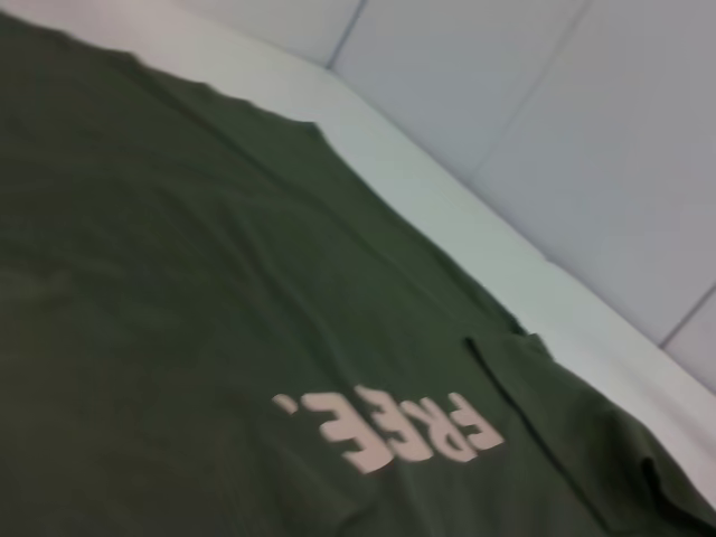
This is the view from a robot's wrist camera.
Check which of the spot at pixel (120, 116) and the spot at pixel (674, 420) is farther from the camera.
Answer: spot at pixel (674, 420)
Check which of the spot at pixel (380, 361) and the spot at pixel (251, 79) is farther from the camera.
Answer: spot at pixel (251, 79)
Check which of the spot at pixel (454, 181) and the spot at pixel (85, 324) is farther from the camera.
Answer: spot at pixel (454, 181)
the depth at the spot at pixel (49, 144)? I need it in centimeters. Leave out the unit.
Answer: 45.2
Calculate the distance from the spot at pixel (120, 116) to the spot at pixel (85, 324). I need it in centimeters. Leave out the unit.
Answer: 28.6
